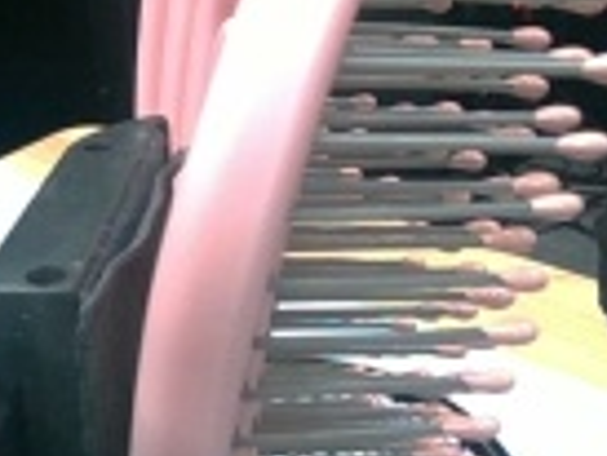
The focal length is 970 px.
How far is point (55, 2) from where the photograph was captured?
140.7cm

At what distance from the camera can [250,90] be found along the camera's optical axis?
2.14 inches

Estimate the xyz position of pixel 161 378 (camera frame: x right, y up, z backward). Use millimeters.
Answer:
(-8, -9, -57)

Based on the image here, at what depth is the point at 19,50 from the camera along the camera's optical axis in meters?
1.40

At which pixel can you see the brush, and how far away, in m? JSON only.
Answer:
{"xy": [263, 81], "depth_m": 0.055}

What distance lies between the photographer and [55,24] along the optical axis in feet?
4.67

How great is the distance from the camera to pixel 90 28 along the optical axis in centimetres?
144.6

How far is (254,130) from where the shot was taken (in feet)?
0.18

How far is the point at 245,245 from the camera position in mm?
51

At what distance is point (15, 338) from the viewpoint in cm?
6.8
